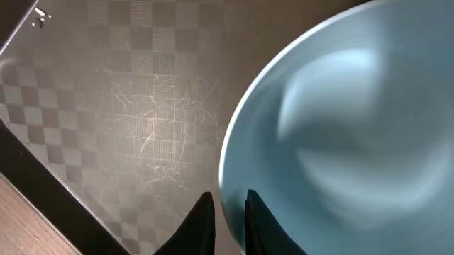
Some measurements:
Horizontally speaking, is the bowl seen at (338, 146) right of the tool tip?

yes

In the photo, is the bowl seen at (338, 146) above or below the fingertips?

above

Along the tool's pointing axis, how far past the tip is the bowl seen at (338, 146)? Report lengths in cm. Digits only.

3.1

